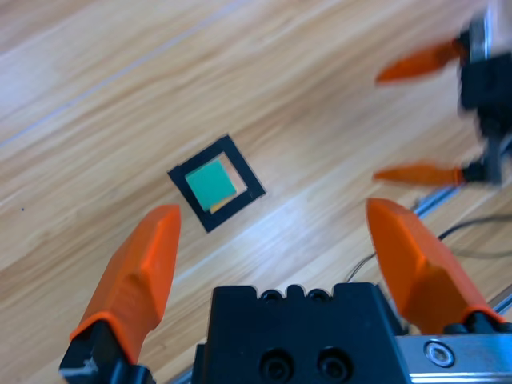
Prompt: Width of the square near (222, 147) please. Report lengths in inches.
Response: 3.9

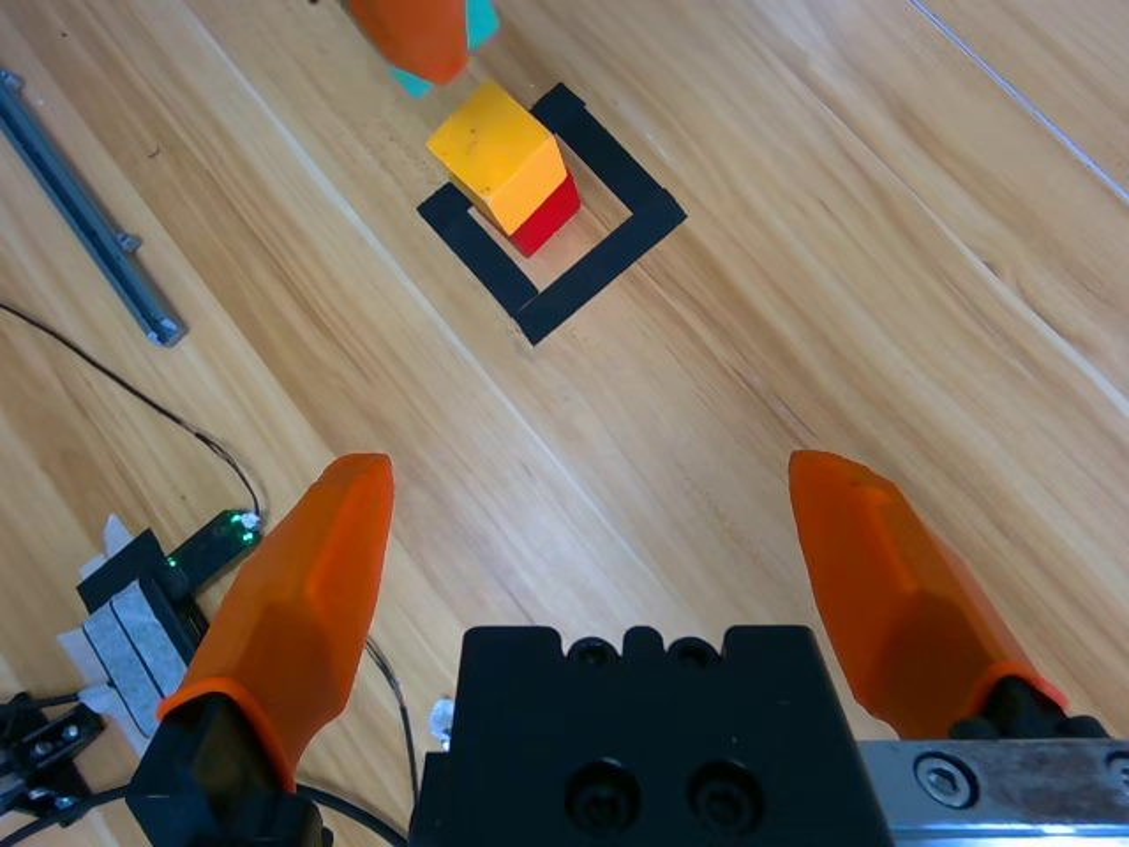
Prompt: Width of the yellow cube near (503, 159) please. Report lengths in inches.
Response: 2.1

